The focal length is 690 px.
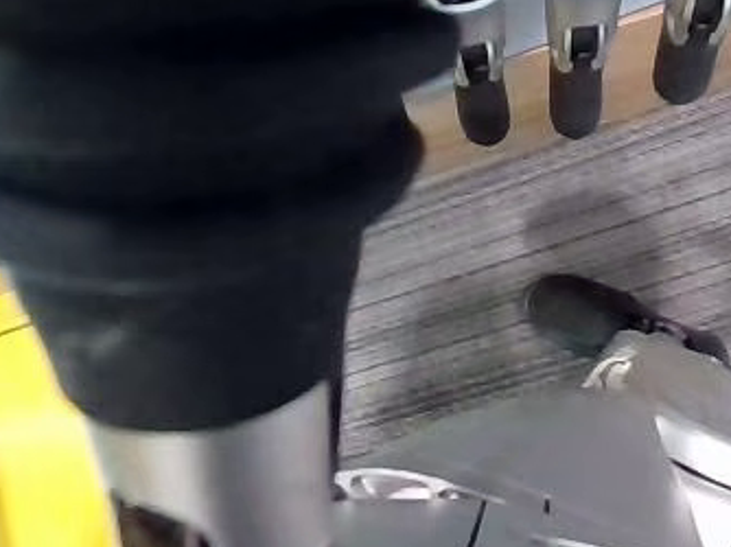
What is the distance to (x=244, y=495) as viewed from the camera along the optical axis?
8.4cm

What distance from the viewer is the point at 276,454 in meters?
0.083

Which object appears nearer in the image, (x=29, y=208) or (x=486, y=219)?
(x=29, y=208)

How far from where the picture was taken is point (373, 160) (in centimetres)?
7.9

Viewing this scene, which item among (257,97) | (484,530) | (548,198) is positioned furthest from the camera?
(548,198)

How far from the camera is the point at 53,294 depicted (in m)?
0.078

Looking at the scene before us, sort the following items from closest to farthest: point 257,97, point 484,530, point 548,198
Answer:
point 257,97 → point 484,530 → point 548,198

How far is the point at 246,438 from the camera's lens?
3.15 inches

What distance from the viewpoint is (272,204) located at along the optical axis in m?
0.074

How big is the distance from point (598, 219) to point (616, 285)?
7.0 cm

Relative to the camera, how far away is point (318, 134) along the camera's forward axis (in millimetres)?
74

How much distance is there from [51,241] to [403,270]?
695 millimetres

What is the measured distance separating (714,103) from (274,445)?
2.328 ft

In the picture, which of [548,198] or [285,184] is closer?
[285,184]

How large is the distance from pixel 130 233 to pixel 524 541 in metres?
0.153

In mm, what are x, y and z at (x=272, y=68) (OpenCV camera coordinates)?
(-9, -20, 71)

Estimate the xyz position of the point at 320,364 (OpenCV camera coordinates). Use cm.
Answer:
(-0.5, 1.1, 8.4)

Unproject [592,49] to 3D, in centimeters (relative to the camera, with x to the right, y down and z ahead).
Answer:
(6.3, -6.2, 18.6)

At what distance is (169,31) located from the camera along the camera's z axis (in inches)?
2.76

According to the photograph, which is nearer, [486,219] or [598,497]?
[598,497]

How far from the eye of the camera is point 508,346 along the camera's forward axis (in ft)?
2.377
